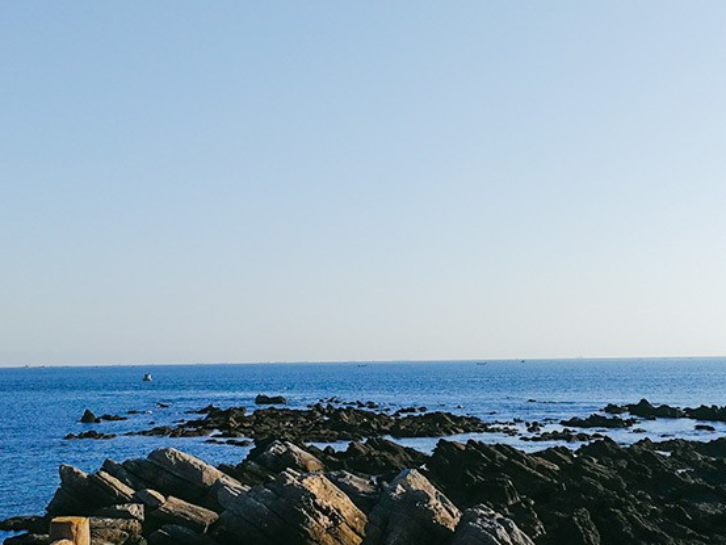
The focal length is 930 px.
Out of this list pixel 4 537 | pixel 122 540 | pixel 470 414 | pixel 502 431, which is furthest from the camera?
pixel 470 414

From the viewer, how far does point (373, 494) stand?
21.4 metres

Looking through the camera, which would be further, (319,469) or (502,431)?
(502,431)

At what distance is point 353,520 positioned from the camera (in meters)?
18.4

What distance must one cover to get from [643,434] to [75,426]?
38898 millimetres

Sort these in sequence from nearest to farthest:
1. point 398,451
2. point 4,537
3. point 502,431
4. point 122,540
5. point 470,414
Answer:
point 122,540 → point 4,537 → point 398,451 → point 502,431 → point 470,414

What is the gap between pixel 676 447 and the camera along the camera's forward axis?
42106 millimetres

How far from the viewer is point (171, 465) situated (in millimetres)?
23924

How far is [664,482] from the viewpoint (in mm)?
32351

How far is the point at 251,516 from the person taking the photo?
17846 mm

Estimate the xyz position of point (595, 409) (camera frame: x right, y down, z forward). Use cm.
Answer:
(1990, 1189, 7854)

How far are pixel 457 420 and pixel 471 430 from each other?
466 cm

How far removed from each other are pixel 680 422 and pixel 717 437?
559 inches

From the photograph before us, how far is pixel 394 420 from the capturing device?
61.2 metres

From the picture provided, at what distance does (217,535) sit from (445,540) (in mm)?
4563

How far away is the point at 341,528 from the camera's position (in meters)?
17.8

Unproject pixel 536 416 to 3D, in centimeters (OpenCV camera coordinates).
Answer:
(1333, 1127, 7056)

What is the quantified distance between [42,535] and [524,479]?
47.7 ft

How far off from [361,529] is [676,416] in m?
57.3

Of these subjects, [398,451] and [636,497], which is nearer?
[636,497]

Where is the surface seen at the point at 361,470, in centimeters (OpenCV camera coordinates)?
(-3, 762, 3494)

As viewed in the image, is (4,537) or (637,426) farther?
(637,426)

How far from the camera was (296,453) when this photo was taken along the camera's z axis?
29596mm
